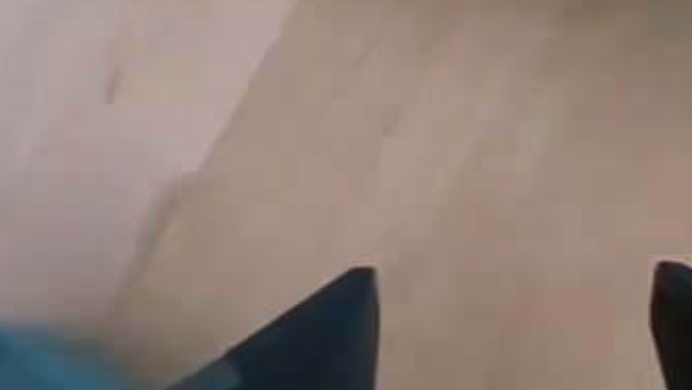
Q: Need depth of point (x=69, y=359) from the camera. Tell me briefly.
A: Somewhere near 8.6 inches.
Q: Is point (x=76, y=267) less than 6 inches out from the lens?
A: No.
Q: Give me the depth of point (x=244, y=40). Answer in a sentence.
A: The camera is 9.0 inches from point (x=244, y=40).
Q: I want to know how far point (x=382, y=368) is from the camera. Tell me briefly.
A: Estimated at 8.4 inches.
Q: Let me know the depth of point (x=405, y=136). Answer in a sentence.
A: I'd estimate 8.7 inches.
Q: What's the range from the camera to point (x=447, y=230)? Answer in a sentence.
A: The depth is 8.5 inches.
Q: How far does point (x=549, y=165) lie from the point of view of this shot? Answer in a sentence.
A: It's roughly 8.5 inches from the lens.
